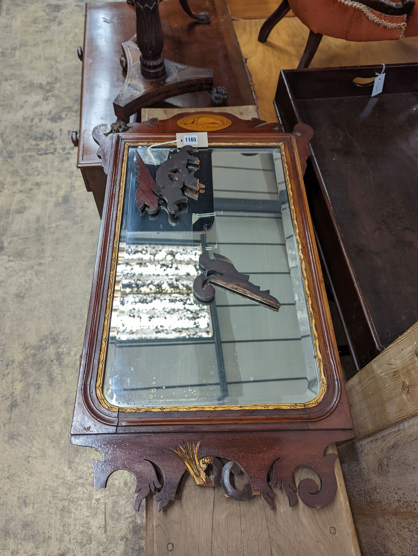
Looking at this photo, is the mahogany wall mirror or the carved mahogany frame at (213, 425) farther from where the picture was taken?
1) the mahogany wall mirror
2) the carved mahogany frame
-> 1)
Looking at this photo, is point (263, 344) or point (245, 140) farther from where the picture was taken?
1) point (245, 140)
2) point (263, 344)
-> 1)
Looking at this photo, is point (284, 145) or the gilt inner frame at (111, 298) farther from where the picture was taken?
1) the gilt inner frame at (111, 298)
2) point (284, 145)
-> 2)
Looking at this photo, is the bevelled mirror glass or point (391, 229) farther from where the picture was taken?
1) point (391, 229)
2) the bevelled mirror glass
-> 1)
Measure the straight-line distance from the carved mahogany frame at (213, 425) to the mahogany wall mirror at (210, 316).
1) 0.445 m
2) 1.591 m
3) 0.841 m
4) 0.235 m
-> 4)
